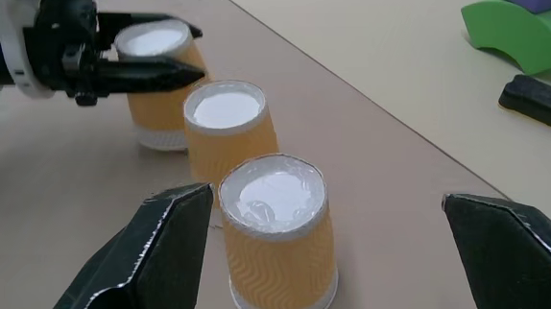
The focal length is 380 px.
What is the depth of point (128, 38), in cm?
27.6
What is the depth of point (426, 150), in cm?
32.8
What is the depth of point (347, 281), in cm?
24.2
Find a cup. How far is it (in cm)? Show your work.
Pixel: (274, 198)
Opposite edges: (226, 249), (332, 235)
Apparent size = √((332 - 226)² + (249 - 235)²) = 107 px
Actual size ≈ 5.3 cm
Distance from the camera = focal length · actual size / apparent size = 380 · 5.3 / 107 = 18.8 cm
